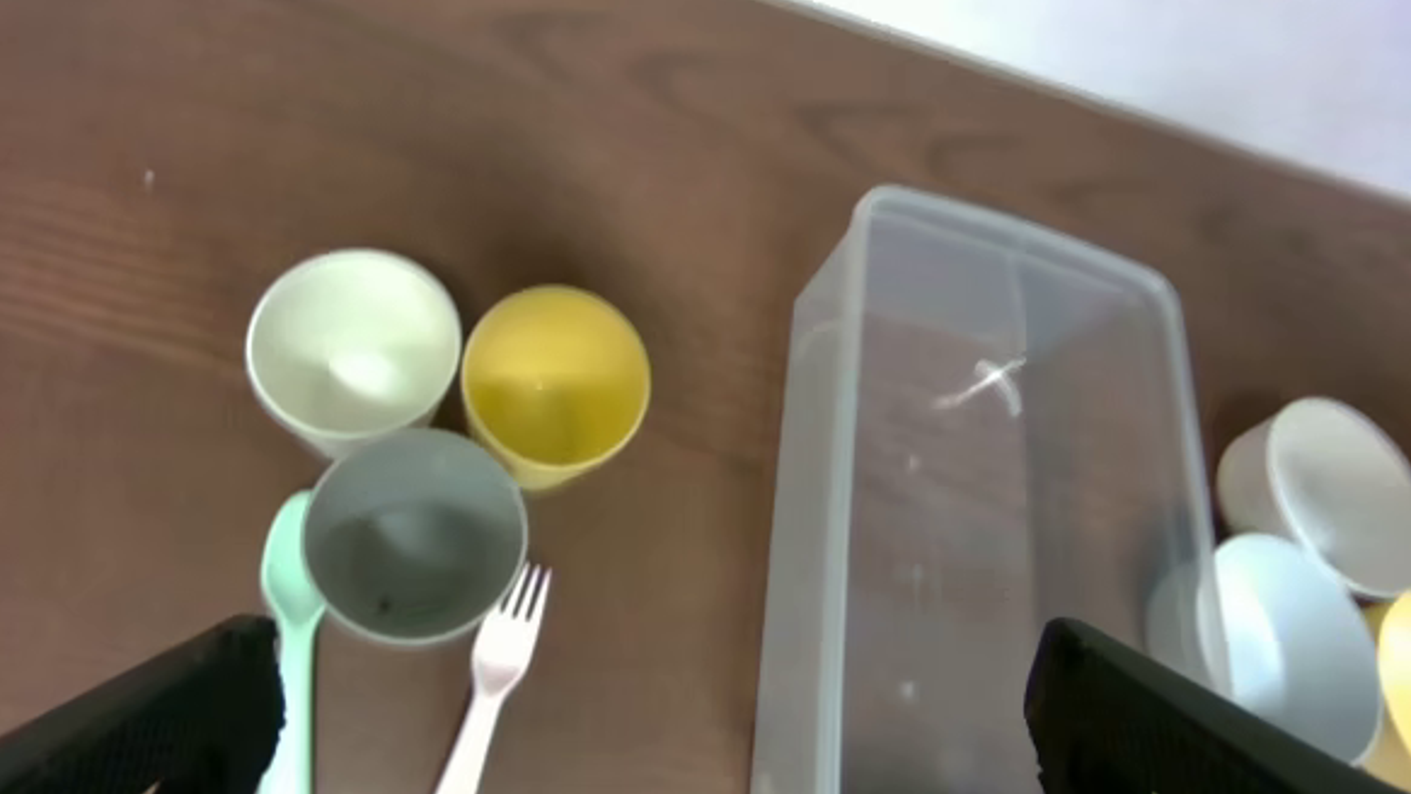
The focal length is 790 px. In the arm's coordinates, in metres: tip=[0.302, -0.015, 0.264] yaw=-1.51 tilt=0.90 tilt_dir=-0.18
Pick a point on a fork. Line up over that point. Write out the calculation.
Fork: pixel (507, 635)
Spot straight below the gripper: (458, 697)
Offset right in the picture: about 0.019 m
Offset up in the picture: about 0.026 m
Picture right, in the arm's axes = (cos(yaw), sin(yaw)) = (cos(-1.51), sin(-1.51)) = (0.061, -0.998)
Picture up, in the arm's axes = (-sin(yaw), cos(yaw)) = (0.998, 0.061)
Move = offset right * picture right + offset up * picture up = 0.019 * (0.061, -0.998) + 0.026 * (0.998, 0.061) = (0.027, -0.017) m
Goal = tip + move = (0.302, -0.015) + (0.027, -0.017) = (0.329, -0.032) m
Length of the move = sqrt(0.027^2 + (-0.017)^2) = 0.032 m
Lined up before the move (within 0.02 m)? 0.032 >= 0.02, so no
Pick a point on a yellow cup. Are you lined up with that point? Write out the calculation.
Yellow cup: pixel (555, 366)
Spot straight below the gripper: (458, 697)
Offset right in the picture: about 0.030 m
Offset up in the picture: about 0.149 m
Picture right, in the arm's axes = (cos(yaw), sin(yaw)) = (cos(-1.51), sin(-1.51)) = (0.061, -0.998)
Picture up, in the arm's axes = (-sin(yaw), cos(yaw)) = (0.998, 0.061)
Move = offset right * picture right + offset up * picture up = 0.030 * (0.061, -0.998) + 0.149 * (0.998, 0.061) = (0.151, -0.021) m
Goal = tip + move = (0.302, -0.015) + (0.151, -0.021) = (0.453, -0.036) m
Length of the move = sqrt(0.151^2 + (-0.021)^2) = 0.152 m
Lined up (within 0.02 m)? 0.152 >= 0.02, so no
